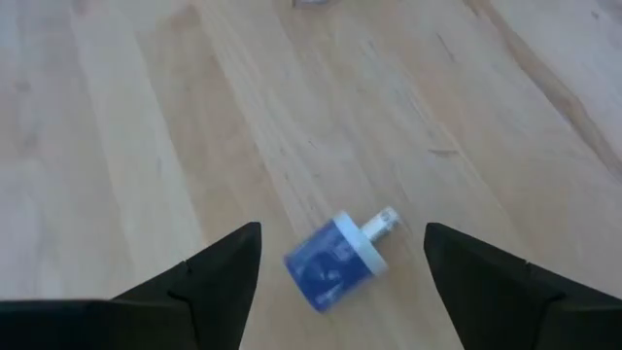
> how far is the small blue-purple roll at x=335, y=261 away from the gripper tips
The distance from the fingertips to the small blue-purple roll at x=335, y=261 is 2 centimetres.
